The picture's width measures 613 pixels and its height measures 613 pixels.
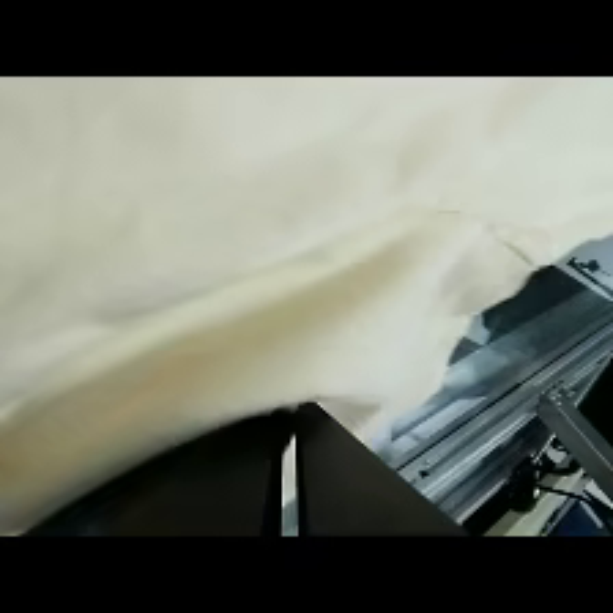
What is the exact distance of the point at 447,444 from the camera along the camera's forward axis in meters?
0.419

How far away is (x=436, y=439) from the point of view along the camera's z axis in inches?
16.40

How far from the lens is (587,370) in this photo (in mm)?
535

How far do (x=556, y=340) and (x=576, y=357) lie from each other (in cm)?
4.3

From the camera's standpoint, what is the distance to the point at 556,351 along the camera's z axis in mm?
509

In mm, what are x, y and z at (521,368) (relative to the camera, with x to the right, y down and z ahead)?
(165, 36, 462)

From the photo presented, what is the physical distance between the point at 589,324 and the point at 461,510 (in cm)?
18.8

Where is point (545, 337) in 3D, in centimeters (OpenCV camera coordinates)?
(18.1, 1.5, 45.8)

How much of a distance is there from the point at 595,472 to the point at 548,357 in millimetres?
96

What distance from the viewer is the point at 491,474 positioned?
0.560m

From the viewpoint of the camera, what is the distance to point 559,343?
19.93 inches

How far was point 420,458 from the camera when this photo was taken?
1.325 feet

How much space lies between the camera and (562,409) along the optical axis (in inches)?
18.52

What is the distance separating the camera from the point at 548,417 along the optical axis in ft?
1.548

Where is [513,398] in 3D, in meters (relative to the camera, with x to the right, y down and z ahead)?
(0.162, 0.058, 0.469)
